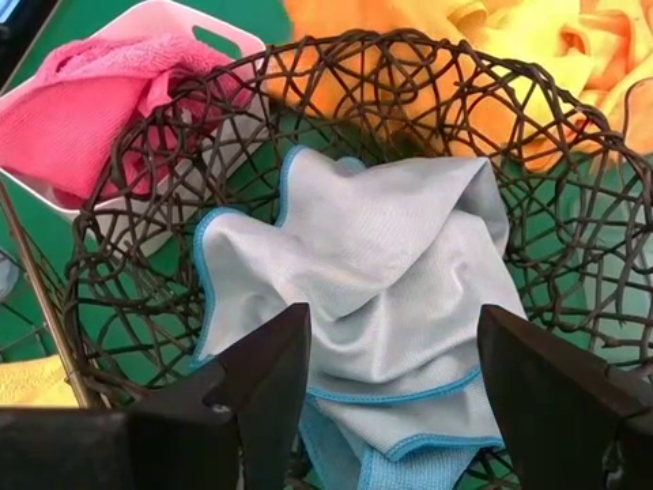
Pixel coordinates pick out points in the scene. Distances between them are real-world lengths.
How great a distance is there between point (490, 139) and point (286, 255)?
18.7 cm

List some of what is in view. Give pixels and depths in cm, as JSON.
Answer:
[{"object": "grey towel", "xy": [378, 259], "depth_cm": 24.0}, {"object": "white tray", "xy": [162, 21], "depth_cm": 38.5}]

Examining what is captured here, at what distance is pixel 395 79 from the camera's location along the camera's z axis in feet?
1.07

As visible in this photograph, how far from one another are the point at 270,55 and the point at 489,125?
16.4 cm

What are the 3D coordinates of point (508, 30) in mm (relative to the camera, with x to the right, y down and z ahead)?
(157, -185, 373)

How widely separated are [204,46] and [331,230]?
14.9cm

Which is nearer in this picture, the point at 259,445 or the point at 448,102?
the point at 259,445

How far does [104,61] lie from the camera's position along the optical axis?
253mm

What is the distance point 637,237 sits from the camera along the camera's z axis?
24.0 centimetres

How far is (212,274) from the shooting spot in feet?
0.83

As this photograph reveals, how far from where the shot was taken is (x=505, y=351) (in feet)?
0.28

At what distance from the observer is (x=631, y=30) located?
39.2cm

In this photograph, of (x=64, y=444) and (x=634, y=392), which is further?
(x=634, y=392)

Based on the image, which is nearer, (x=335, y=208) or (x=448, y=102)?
(x=335, y=208)

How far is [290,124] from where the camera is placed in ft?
1.17

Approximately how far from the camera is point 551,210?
300mm

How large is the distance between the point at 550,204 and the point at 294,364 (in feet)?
0.89

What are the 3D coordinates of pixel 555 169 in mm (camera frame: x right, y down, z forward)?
(159, -52, 298)
